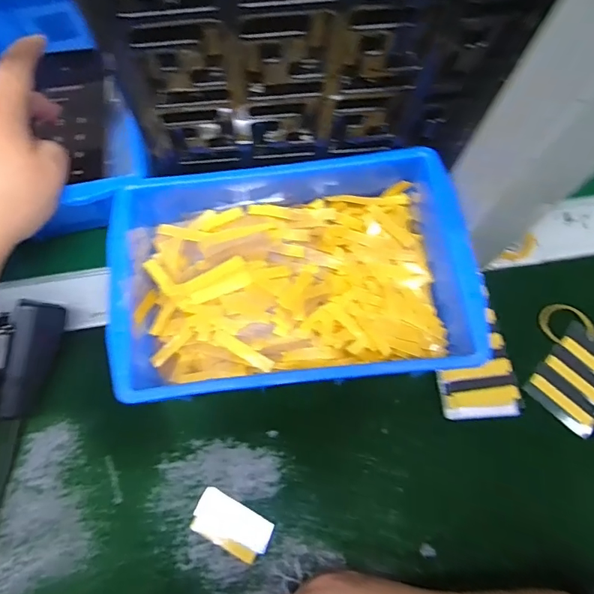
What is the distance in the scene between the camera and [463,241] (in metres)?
0.266

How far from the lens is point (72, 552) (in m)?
0.270

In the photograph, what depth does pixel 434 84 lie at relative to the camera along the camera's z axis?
0.231 metres

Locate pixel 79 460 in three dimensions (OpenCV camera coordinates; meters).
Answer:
(-0.135, 0.101, 0.285)

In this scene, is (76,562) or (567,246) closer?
(76,562)

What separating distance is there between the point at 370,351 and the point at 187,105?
0.543 feet

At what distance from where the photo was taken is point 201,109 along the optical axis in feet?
0.752

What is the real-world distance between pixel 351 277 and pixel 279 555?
16.6cm

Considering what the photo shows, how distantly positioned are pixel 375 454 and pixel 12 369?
0.727ft

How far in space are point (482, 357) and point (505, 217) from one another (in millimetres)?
76

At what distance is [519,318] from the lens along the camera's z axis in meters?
0.320

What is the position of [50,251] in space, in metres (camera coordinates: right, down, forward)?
(-0.186, -0.035, 0.337)

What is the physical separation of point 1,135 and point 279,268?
0.173m

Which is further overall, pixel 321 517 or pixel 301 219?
pixel 301 219

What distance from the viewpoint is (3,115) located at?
0.238m

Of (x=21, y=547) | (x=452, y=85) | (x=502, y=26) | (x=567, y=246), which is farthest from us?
(x=567, y=246)

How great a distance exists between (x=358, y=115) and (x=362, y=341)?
126 mm

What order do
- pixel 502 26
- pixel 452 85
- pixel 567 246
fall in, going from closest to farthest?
pixel 502 26 < pixel 452 85 < pixel 567 246

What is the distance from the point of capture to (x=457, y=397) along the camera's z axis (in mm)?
299

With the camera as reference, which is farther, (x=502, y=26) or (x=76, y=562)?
(x=76, y=562)

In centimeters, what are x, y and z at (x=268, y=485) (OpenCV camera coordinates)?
(-1.8, 11.2, 28.5)

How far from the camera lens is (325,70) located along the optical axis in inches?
8.34

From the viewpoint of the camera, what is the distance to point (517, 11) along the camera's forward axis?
0.643 feet
